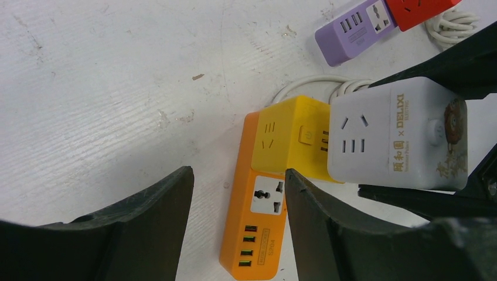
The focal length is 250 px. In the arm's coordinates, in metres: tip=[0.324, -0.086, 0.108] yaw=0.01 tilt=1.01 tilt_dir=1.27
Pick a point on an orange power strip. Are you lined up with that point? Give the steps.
Orange power strip: pixel (254, 228)
Going straight down, the gripper lands at: (196, 165)
Gap right in the image ≈ 0.047 m
Gap up in the image ≈ -0.057 m
Image right, in the arm's axes = (cos(yaw), sin(yaw)) = (cos(0.01), sin(0.01)) = (1.000, 0.010)
Image up, in the arm's axes = (-sin(yaw), cos(yaw)) = (-0.010, 1.000)
Move = gap right × image right + gap up × image up = 0.047 × (1.000, 0.010) + (-0.057) × (-0.010, 1.000) = (0.048, -0.057) m
Target = tip + move = (0.324, -0.086) + (0.048, -0.057) = (0.372, -0.143) m
Distance to move = √(0.048² + (-0.057)²) = 0.075 m
Lined up (within 0.02 m)? 0.075 ≥ 0.02, so no
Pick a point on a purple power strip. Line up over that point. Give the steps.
Purple power strip: pixel (354, 31)
Going straight down, the gripper lands at: (196, 165)
Gap right in the image ≈ 0.176 m
Gap up in the image ≈ 0.154 m
Image right, in the arm's axes = (cos(yaw), sin(yaw)) = (cos(0.01), sin(0.01)) = (1.000, 0.010)
Image up, in the arm's axes = (-sin(yaw), cos(yaw)) = (-0.010, 1.000)
Move = gap right × image right + gap up × image up = 0.176 × (1.000, 0.010) + 0.154 × (-0.010, 1.000) = (0.174, 0.156) m
Target = tip + move = (0.324, -0.086) + (0.174, 0.156) = (0.498, 0.070) m
Distance to move = √(0.174² + 0.156²) = 0.234 m
Lined up to begin with (within 0.02 m)? 0.234 ≥ 0.02, so no
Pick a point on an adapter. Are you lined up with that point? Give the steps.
Adapter: pixel (399, 121)
Going straight down, the gripper lands at: (196, 165)
Gap right in the image ≈ 0.062 m
Gap up in the image ≈ 0.026 m
Image right, in the arm's axes = (cos(yaw), sin(yaw)) = (cos(0.01), sin(0.01)) = (1.000, 0.010)
Image up, in the arm's axes = (-sin(yaw), cos(yaw)) = (-0.010, 1.000)
Move = gap right × image right + gap up × image up = 0.062 × (1.000, 0.010) + 0.026 × (-0.010, 1.000) = (0.062, 0.027) m
Target = tip + move = (0.324, -0.086) + (0.062, 0.027) = (0.386, -0.059) m
Distance to move = √(0.062² + 0.027²) = 0.068 m
Lined up (within 0.02 m)? 0.068 ≥ 0.02, so no
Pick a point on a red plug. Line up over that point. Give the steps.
Red plug: pixel (413, 12)
Going straight down, the gripper lands at: (196, 165)
Gap right in the image ≈ 0.245 m
Gap up in the image ≈ 0.183 m
Image right, in the arm's axes = (cos(yaw), sin(yaw)) = (cos(0.01), sin(0.01)) = (1.000, 0.010)
Image up, in the arm's axes = (-sin(yaw), cos(yaw)) = (-0.010, 1.000)
Move = gap right × image right + gap up × image up = 0.245 × (1.000, 0.010) + 0.183 × (-0.010, 1.000) = (0.243, 0.185) m
Target = tip + move = (0.324, -0.086) + (0.243, 0.185) = (0.567, 0.099) m
Distance to move = √(0.243² + 0.185²) = 0.305 m
Lined up to begin with (within 0.02 m)? 0.305 ≥ 0.02, so no
